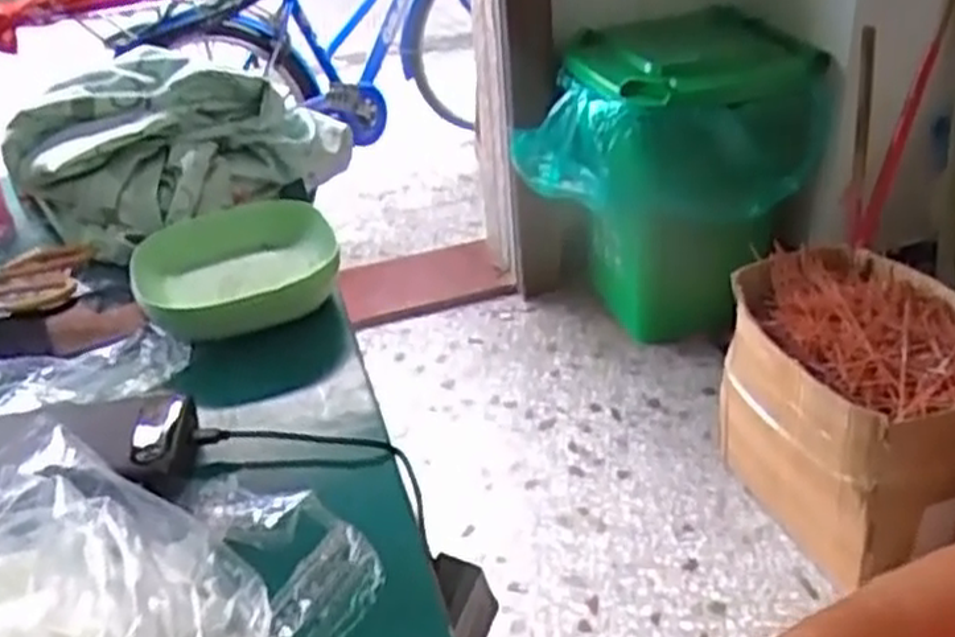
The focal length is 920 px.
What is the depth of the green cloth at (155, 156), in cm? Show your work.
Edges: (51, 233), (342, 123)
Physical span ≈ 27.1 cm
Span in pixels = √((342 - 51)² + (233 - 123)²) = 311 px
Distance = focal length × physical span / span in pixels = 920 × 27.1 / 311 = 80.2 cm
